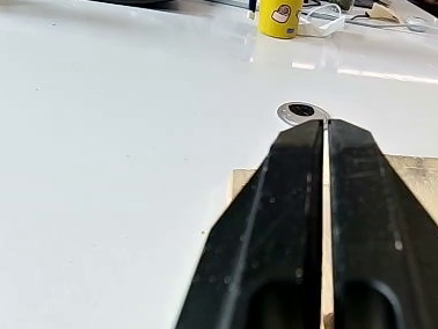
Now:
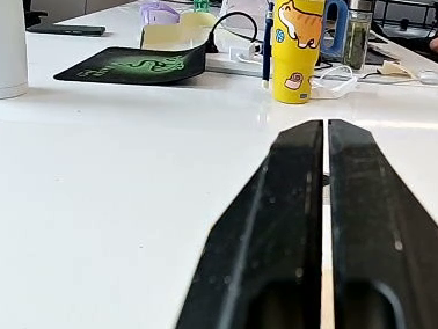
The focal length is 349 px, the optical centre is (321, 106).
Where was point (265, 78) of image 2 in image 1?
[251, 9]
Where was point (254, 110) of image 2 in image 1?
[239, 40]
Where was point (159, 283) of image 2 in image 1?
[147, 188]
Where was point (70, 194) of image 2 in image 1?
[50, 103]
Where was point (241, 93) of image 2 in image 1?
[225, 23]
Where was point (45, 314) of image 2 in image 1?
[33, 209]
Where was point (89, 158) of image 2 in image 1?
[68, 71]
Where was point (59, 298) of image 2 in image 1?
[47, 196]
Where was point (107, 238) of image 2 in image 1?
[92, 146]
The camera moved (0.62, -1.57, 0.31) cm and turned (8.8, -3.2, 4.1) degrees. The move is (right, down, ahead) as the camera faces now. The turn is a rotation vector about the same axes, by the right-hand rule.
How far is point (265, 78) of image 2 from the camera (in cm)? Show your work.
In image 1: (251, 9)
Lens distortion: small
Corrected for the turn = (251, 9) rotated by (-8.8, 3.2, -4.1) degrees = (268, 70)
Shift in y = 70 − 78 = -8 px, too small to triangulate
Estimated depth ≈ 62.2 cm
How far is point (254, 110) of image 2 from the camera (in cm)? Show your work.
In image 1: (239, 40)
Lens distortion: small
Corrected for the turn = (239, 40) rotated by (-8.8, 3.2, -4.1) degrees = (258, 100)
Shift in y = 100 − 110 = -10 px
Pixels from centre = 100 − 106 = -6 px
Depth = (focal length × move down − pixels from centre × move ahead) / shift = (349 × (-1.57) − (-6) × 0.31) / (-10) = (-547.93 − (-1.86)) / (-10) = -546.07 / (-10) = 54.6 cm
